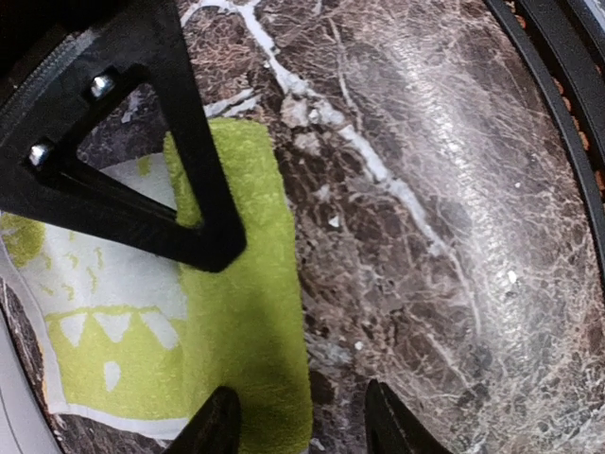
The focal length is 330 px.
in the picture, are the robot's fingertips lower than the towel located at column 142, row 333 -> Yes.
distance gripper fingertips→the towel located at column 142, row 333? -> Close to 2.8 in.
